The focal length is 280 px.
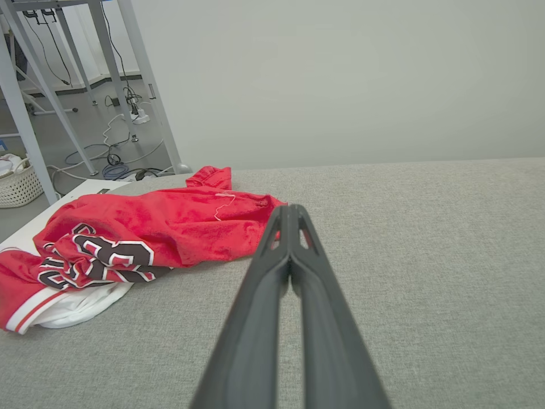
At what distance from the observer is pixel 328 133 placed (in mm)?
666

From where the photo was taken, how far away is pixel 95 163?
1375 millimetres

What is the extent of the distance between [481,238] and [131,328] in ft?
1.192

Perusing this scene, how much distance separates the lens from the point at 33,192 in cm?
114.7

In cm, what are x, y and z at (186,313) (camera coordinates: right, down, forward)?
(-8.0, 10.1, 25.9)

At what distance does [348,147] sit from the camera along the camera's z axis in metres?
0.687

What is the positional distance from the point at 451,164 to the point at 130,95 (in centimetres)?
237.1

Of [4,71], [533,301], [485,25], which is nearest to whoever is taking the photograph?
[533,301]

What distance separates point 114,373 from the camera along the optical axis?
0.745ft

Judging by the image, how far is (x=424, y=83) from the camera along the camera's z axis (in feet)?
1.892

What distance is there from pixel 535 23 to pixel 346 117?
1.306 ft

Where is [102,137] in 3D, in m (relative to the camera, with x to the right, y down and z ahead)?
(-1.048, -0.413, 1.690)

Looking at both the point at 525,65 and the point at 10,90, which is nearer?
the point at 525,65

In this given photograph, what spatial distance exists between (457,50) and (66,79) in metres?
3.054

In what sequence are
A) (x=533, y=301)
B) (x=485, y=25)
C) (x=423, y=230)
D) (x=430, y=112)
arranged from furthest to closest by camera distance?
(x=430, y=112), (x=485, y=25), (x=423, y=230), (x=533, y=301)

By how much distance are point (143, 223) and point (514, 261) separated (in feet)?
1.214

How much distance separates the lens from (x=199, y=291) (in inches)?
10.90

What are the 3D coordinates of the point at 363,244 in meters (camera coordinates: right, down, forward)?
(0.099, 0.043, 0.300)

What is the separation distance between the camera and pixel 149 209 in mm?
283

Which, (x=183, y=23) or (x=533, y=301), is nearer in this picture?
(x=533, y=301)

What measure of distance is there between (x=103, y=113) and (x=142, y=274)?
7.441 feet

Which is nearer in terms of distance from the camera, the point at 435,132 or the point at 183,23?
the point at 183,23

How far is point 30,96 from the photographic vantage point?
87.15 inches
